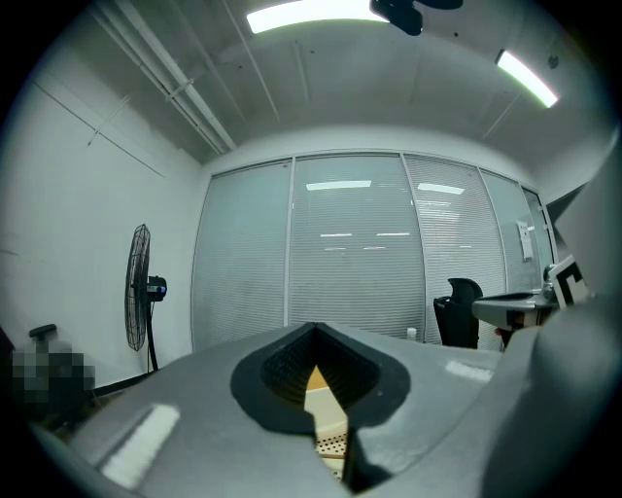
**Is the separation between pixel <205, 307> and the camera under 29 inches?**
no

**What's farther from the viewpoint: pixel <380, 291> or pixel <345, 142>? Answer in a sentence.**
Of pixel <380, 291> and pixel <345, 142>, the more distant from the viewpoint is pixel <345, 142>.

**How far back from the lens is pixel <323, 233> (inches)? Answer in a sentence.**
The depth of pixel <323, 233> is 44.0 inches.

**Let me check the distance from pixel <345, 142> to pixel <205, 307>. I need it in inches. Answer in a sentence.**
distance from pixel <345, 142> to pixel <205, 307> is roughly 83.5 inches

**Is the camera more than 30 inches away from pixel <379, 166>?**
yes

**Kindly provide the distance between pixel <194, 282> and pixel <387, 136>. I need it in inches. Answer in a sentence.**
Going straight from pixel <194, 282> to pixel <387, 136> covers 98.5 inches.

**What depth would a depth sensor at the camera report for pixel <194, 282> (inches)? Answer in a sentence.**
Pixel <194, 282> has a depth from the camera of 48.8 inches.

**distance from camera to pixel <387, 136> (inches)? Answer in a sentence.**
The z-distance from the camera to pixel <387, 136> is 47.6 inches.

